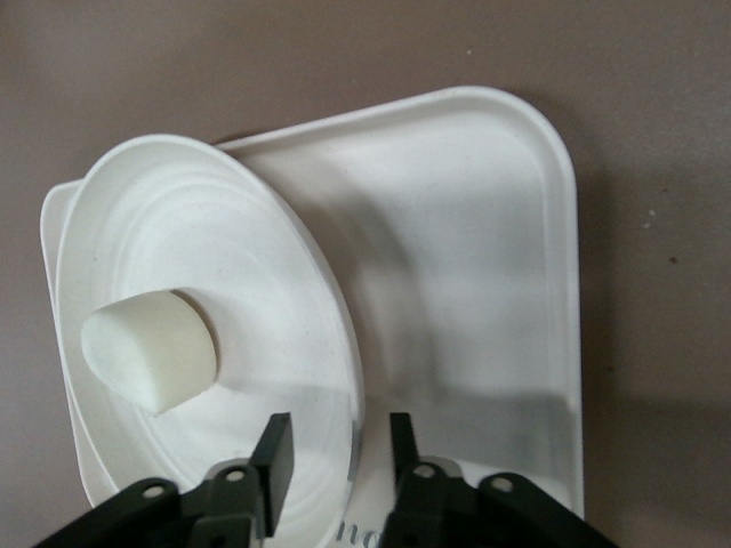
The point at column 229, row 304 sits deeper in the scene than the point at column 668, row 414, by 8.0 cm.
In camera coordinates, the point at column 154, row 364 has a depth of 18.1 cm.
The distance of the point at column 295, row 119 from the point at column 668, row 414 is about 16.4 cm.
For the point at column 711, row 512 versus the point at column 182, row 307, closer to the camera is the point at column 711, row 512.
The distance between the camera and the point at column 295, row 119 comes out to 17.9 cm.
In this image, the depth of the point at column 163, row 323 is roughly 18.9 cm.
